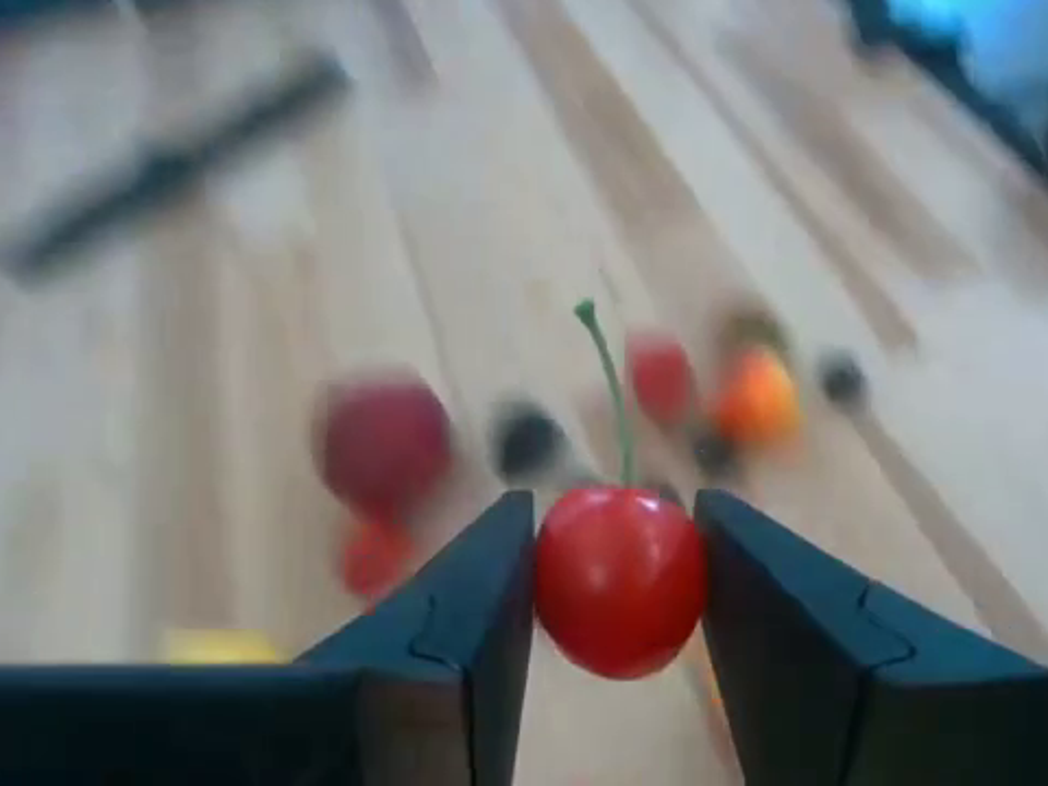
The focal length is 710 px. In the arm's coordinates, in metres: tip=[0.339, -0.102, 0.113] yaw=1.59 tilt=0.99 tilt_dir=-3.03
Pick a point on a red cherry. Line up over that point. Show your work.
Red cherry: at (618, 577)
Spot straight below the gripper: (651, 710)
Offset right in the image ≈ 0.000 m
Offset up in the image ≈ -0.016 m, after correcting for the viewing angle (in raw pixels, the point is above the landing spot)
Image right, in the arm's axes = (cos(yaw), sin(yaw)) = (cos(1.59), sin(1.59)) = (-0.019, 1.000)
Image up, in the arm's axes = (-sin(yaw), cos(yaw)) = (-1.000, -0.019)
Move = offset right × image right + offset up × image up = 0.000 × (-0.019, 1.000) + (-0.016) × (-1.000, -0.019) = (0.016, 0.000) m
New position = tip + move = (0.339, -0.102) + (0.016, 0.000) = (0.355, -0.102) m
Length of the move = √(0.016² + 0.000²) = 0.016 m
Lined up to begin with (within 0.02 m)? 0.016 < 0.02, so yes
